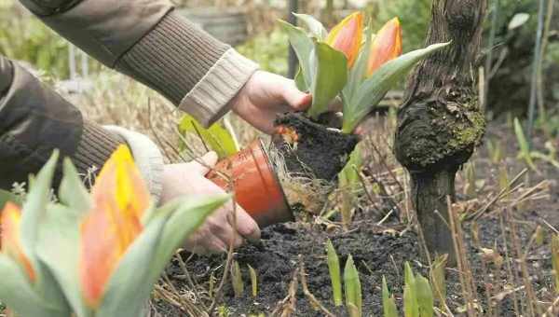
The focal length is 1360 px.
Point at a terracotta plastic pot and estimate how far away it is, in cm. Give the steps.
Position in the image: (253, 185)
Edge pixels: (232, 156), (282, 221)
Apparent size = sqrt((282 - 232)**2 + (221 - 156)**2) = 82 px
True size ~ 8.8 cm
Depth = focal length * true size / apparent size = 1360 * 8.8 / 82 = 146.0 cm
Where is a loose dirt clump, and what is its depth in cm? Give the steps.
Position in the image: (312, 146)
Edge pixels: (275, 124), (347, 162)
Apparent size = sqrt((347 - 275)**2 + (162 - 124)**2) = 81 px
True size ~ 8.8 cm
Depth = focal length * true size / apparent size = 1360 * 8.8 / 81 = 147.8 cm
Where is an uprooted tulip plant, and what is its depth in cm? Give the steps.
Position in the image: (339, 79)
Edge pixels: (287, 193), (391, 20)
Apparent size = sqrt((391 - 287)**2 + (193 - 20)**2) = 202 px
True size ~ 21.5 cm
Depth = focal length * true size / apparent size = 1360 * 21.5 / 202 = 144.8 cm
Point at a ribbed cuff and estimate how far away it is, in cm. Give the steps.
Position in the image: (172, 57)
Edge pixels: (120, 71), (227, 45)
Apparent size = sqrt((227 - 120)**2 + (71 - 45)**2) = 110 px
True size ~ 12.9 cm
Depth = focal length * true size / apparent size = 1360 * 12.9 / 110 = 159.5 cm
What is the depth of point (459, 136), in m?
1.443
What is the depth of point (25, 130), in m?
1.321
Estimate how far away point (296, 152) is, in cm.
147.2
